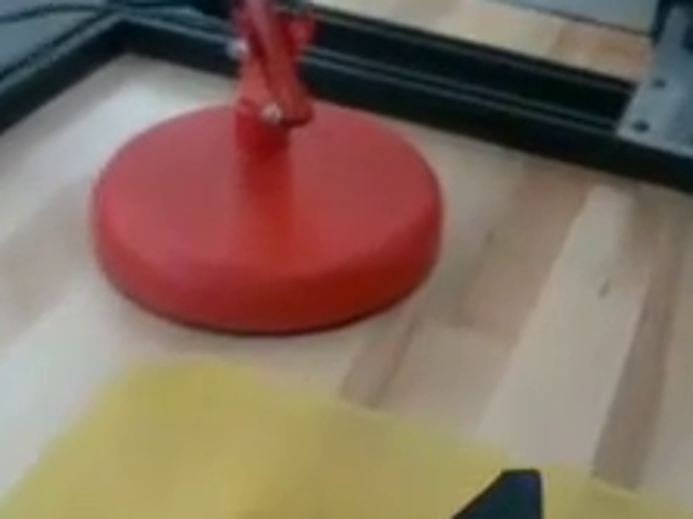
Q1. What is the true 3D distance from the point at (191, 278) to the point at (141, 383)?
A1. around 11.2 centimeters

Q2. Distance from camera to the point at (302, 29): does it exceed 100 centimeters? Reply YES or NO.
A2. NO

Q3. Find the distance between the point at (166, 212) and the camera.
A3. around 43.0 centimeters

